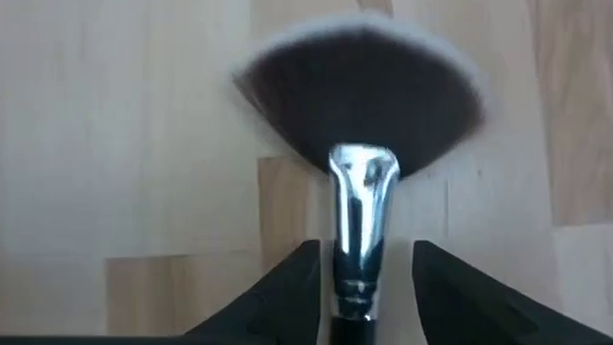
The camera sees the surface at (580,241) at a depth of 108 mm.
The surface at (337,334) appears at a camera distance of 99 mm.
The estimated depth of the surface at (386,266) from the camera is 103 mm.
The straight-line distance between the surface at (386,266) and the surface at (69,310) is 83 mm.
